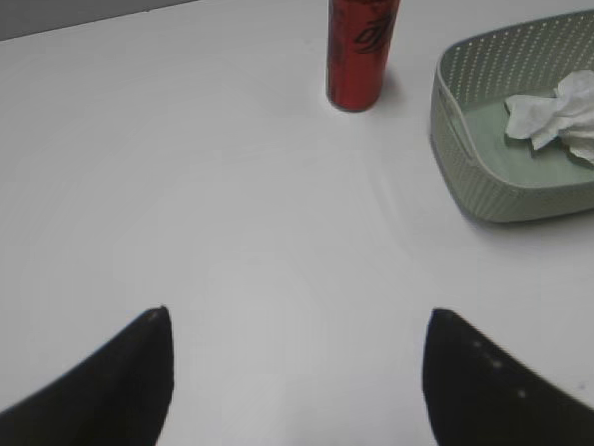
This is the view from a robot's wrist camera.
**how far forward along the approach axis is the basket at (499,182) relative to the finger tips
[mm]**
approximately 239 mm

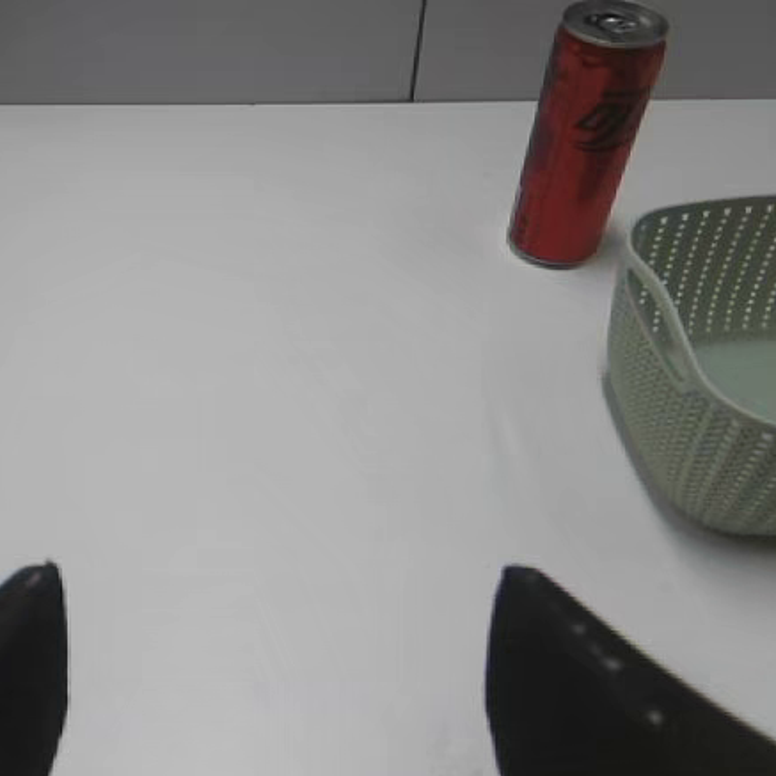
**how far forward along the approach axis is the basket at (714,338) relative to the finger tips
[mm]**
approximately 366 mm

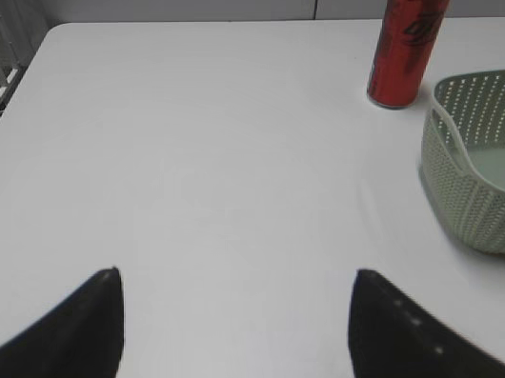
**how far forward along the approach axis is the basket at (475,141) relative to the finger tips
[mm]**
approximately 361 mm

